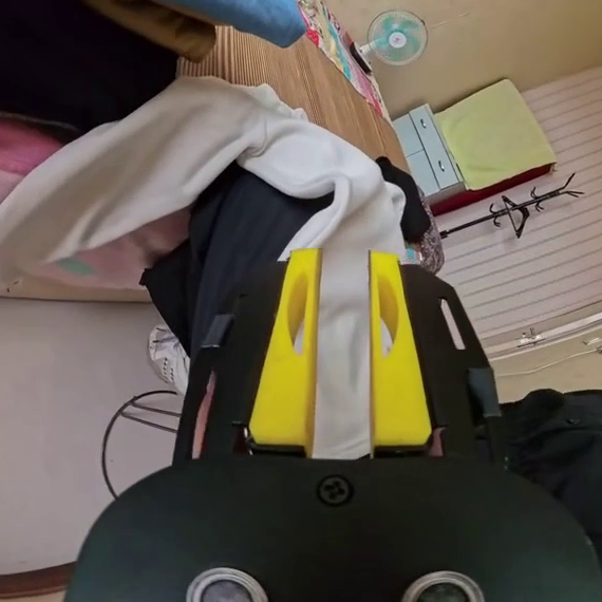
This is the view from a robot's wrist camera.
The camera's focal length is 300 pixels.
- the surface at (369,4) depth: 1.94 meters.
- nearest pick (the surface at (533,296), the surface at (126,165)): The surface at (126,165).
- distance from camera to the surface at (581,148): 2.73 meters.
- the surface at (209,8) ↔ the surface at (528,215) distance: 4.91 meters.
